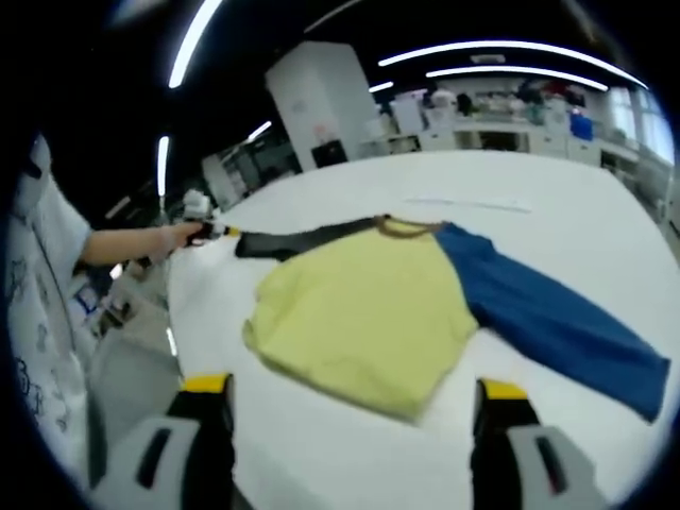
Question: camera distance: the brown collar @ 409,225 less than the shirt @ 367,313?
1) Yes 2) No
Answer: 2)

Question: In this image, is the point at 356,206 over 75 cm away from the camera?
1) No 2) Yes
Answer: 1)

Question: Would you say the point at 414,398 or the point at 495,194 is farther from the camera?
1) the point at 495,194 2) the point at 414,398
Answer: 1)

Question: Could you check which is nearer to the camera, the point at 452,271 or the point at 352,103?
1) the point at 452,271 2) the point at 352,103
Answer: 1)

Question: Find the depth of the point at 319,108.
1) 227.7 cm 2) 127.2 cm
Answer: 1)

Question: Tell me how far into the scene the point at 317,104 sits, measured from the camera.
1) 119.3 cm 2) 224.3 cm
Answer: 2)

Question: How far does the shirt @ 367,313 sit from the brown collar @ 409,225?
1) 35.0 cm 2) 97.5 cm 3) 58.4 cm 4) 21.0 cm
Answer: 4)

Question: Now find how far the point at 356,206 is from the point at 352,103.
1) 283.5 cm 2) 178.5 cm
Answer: 1)

